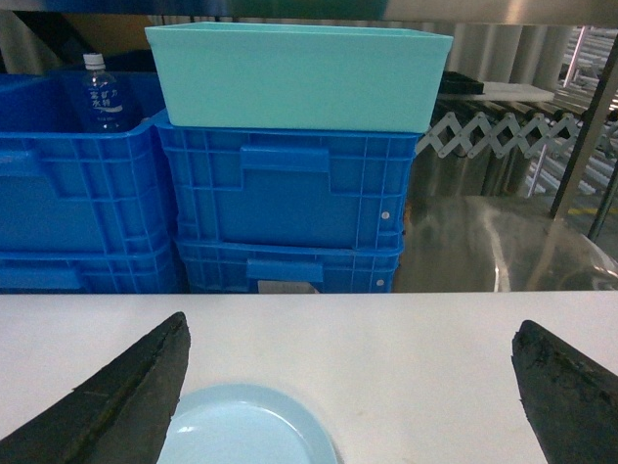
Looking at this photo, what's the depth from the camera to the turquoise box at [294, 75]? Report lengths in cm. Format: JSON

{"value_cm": 41.8}

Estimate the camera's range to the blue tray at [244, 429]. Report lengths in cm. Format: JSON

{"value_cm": 34.7}

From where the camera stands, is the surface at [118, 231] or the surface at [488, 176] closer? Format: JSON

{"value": "surface at [118, 231]"}

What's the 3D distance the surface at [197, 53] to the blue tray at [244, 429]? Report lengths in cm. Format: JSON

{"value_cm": 36.9}

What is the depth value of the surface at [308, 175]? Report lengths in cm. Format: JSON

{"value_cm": 48.1}

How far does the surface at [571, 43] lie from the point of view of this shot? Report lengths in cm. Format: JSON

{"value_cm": 163.4}

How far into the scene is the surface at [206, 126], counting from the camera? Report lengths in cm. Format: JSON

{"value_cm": 45.0}

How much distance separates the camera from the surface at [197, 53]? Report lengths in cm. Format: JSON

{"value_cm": 40.8}

